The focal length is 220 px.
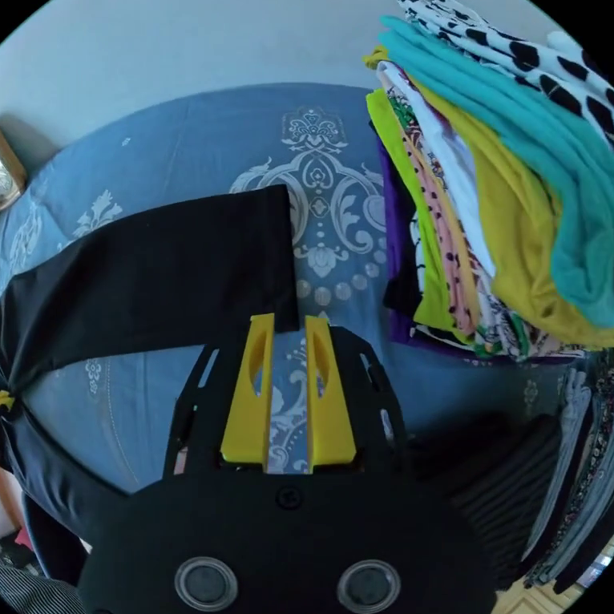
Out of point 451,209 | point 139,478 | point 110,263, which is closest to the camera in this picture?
point 451,209

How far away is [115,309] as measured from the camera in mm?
228

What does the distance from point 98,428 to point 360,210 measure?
1.509 ft

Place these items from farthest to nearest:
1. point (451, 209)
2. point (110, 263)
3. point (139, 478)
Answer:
point (110, 263), point (139, 478), point (451, 209)

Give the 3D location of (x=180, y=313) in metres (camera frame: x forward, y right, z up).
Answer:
(0.229, -0.142, -0.006)

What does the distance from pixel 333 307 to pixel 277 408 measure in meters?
0.120

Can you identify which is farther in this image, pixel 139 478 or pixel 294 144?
pixel 294 144

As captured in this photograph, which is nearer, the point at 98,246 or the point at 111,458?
the point at 111,458

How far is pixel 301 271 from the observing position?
0.246m

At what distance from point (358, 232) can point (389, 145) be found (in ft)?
0.350

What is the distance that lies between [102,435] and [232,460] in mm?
324

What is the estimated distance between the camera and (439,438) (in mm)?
210

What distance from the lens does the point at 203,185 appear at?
268 mm

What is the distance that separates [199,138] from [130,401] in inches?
16.09

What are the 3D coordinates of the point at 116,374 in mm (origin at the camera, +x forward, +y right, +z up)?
(217, -245, -83)

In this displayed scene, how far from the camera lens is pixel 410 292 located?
18.0 centimetres

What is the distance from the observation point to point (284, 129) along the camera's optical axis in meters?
0.292

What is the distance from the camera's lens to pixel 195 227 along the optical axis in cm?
24.9

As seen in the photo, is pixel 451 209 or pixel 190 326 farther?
pixel 190 326

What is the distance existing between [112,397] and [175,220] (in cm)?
24.9

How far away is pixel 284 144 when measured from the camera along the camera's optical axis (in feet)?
0.934

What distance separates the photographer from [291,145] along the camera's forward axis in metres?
0.285

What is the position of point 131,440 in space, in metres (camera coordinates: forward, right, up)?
(0.198, -0.221, -0.166)
